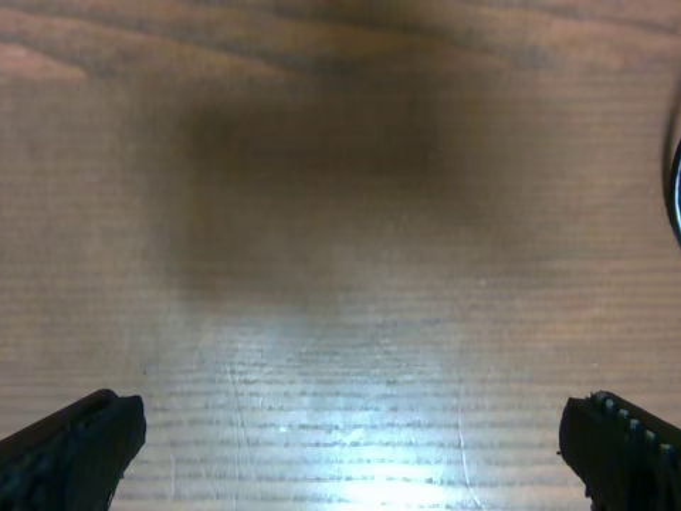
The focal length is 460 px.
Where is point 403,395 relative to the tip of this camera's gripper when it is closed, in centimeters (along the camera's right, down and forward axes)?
(2.3, 2.2, 8.8)

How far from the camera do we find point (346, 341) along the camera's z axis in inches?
7.17

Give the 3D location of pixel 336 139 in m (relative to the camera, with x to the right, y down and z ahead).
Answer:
(-0.001, -0.045, 0.178)

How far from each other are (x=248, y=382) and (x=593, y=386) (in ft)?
0.460

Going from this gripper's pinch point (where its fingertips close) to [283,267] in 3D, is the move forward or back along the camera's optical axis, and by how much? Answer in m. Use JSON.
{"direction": "forward", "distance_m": 0.085}

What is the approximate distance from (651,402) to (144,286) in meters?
0.211

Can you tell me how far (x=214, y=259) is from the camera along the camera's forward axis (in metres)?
0.179

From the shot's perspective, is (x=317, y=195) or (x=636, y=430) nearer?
(x=636, y=430)

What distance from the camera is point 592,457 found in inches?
3.40

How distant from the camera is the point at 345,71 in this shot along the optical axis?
0.177 meters

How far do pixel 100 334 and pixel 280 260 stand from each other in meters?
0.075

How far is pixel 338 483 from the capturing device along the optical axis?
18.4 centimetres

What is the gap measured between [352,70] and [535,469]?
0.580ft

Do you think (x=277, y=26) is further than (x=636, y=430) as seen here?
Yes

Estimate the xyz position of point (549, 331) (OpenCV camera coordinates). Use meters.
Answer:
(0.085, 0.031, 0.184)

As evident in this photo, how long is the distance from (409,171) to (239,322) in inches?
3.50

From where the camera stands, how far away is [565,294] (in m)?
0.183

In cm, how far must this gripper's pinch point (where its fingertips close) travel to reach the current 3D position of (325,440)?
9.7

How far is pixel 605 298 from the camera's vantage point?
184mm

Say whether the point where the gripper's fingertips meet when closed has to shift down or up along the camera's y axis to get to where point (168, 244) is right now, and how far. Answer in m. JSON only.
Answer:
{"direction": "up", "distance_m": 0.038}

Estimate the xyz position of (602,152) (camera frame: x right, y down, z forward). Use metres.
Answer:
(0.105, -0.041, 0.181)

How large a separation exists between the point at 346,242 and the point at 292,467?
92 mm

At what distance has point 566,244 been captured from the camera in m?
0.182

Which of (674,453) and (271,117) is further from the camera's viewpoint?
(271,117)

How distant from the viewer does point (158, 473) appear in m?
0.183
